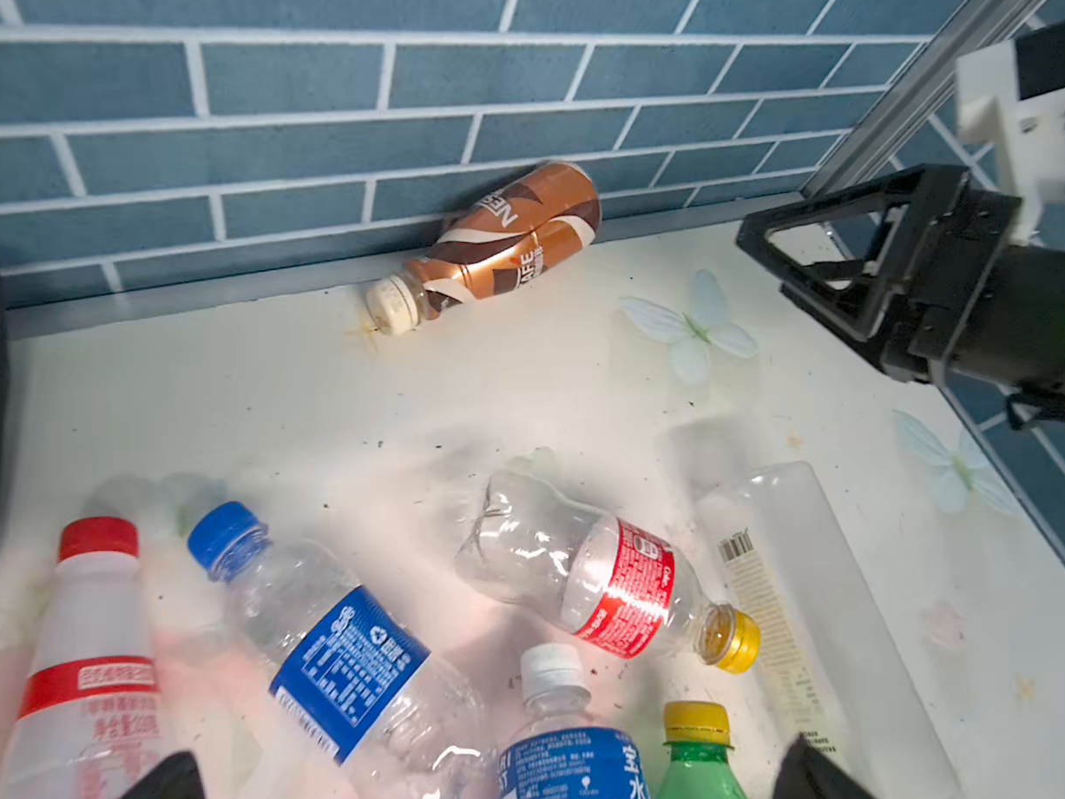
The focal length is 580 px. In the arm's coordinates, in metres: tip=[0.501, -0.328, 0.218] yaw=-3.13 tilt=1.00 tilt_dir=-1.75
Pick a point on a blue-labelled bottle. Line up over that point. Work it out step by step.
Blue-labelled bottle: pixel (346, 666)
Going straight down, the gripper lands at: (362, 781)
Offset right in the picture ≈ -0.011 m
Offset up in the picture ≈ 0.037 m
Picture right, in the arm's axes = (cos(yaw), sin(yaw)) = (cos(-3.13), sin(-3.13)) = (-1.000, -0.012)
Picture up, in the arm's axes = (-sin(yaw), cos(yaw)) = (0.012, -1.000)
Move = offset right × picture right + offset up × picture up = -0.011 × (-1.000, -0.012) + 0.037 × (0.012, -1.000) = (0.011, -0.037) m
New position = tip + move = (0.501, -0.328) + (0.011, -0.037) = (0.512, -0.365) m
Distance to move = √(0.011² + (-0.037)²) = 0.039 m
Lined up before the move (within 0.02 m)? 0.039 ≥ 0.02, so no
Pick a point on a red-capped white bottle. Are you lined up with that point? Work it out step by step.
Red-capped white bottle: pixel (86, 679)
Going straight down, the gripper lands at: (362, 781)
Offset right in the picture ≈ -0.105 m
Offset up in the picture ≈ 0.032 m
Picture right, in the arm's axes = (cos(yaw), sin(yaw)) = (cos(-3.13), sin(-3.13)) = (-1.000, -0.012)
Picture up, in the arm's axes = (-sin(yaw), cos(yaw)) = (0.012, -1.000)
Move = offset right × picture right + offset up × picture up = -0.105 × (-1.000, -0.012) + 0.032 × (0.012, -1.000) = (0.105, -0.031) m
New position = tip + move = (0.501, -0.328) + (0.105, -0.031) = (0.606, -0.359) m
Distance to move = √(0.105² + (-0.031)²) = 0.109 m
Lined up (within 0.02 m)? 0.109 ≥ 0.02, so no
